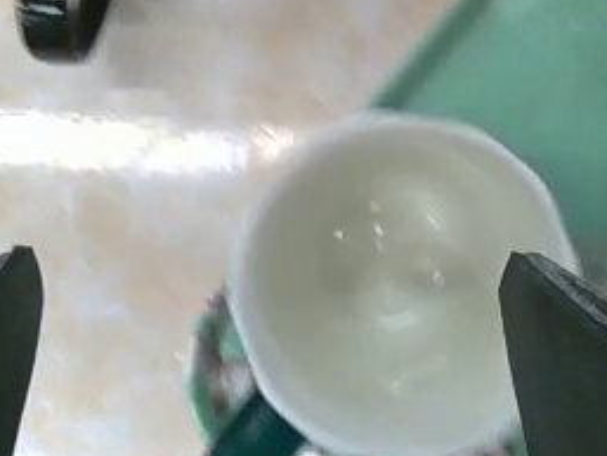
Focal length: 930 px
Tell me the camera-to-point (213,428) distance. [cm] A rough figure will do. 33
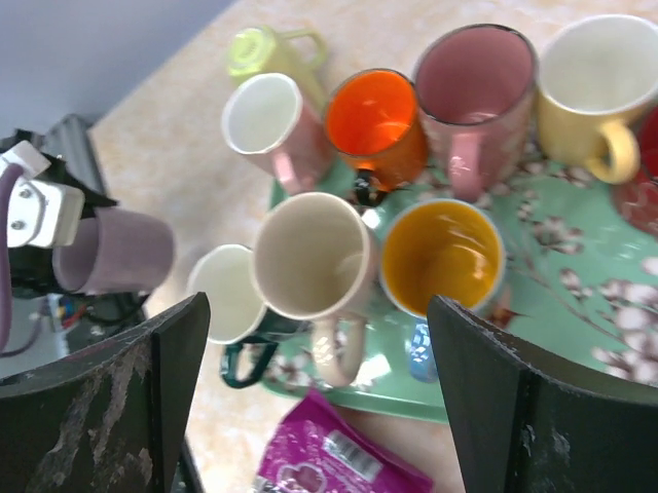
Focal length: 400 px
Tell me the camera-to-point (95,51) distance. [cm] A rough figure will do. 62
